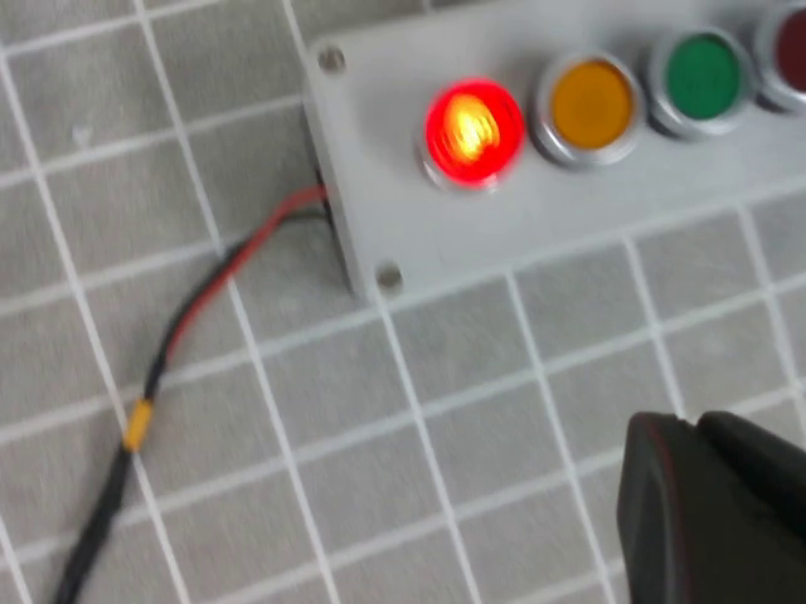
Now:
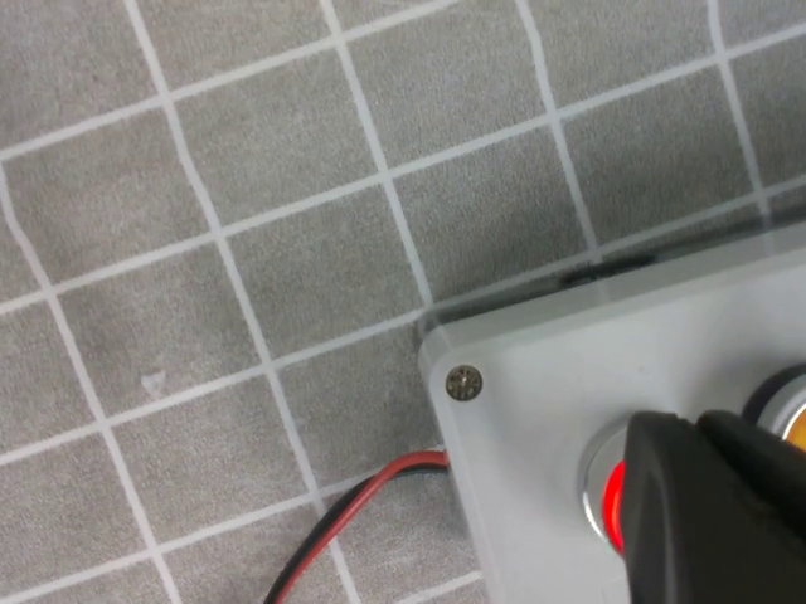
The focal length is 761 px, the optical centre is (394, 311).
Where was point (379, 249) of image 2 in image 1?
[276, 40]
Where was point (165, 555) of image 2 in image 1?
[85, 287]
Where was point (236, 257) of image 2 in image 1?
[156, 36]
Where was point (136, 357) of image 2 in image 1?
[69, 115]
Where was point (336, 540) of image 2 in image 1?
[234, 283]
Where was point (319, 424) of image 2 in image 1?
[222, 183]
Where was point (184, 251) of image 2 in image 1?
[113, 28]
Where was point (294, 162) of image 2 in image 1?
out of view
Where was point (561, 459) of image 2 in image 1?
[401, 125]
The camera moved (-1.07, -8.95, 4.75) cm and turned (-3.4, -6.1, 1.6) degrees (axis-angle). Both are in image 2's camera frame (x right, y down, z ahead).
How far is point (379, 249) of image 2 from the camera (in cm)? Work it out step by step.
Same point in image 1: (276, 40)
Lens distortion: small
With the camera's turn undone = (276, 40) rotated by (3.4, 6.1, -1.6) degrees = (348, -6)
Shift in y = -6 - 249 = -255 px
Pixels from centre = -6 - 311 = -317 px
Depth = (focal length * move down - pixels from centre * move ahead) / shift = (761 * (-8.95) - (-317) * 4.75) / (-255) = (-6810.95 - (-1505.75)) / (-255) = -5305.2 / (-255) = 20.8 cm
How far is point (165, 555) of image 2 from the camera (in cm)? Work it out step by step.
Same point in image 1: (85, 287)
Lens distortion: small
With the camera's turn undone = (85, 287) rotated by (3.4, 6.1, -1.6) degrees = (174, 251)
Shift in y = 251 - 555 = -304 px
Pixels from centre = 251 - 311 = -60 px
Depth = (focal length * move down - pixels from centre * move ahead) / shift = (761 * (-8.95) - (-60) * 4.75) / (-304) = (-6810.95 - (-285)) / (-304) = -6525.95 / (-304) = 21.5 cm
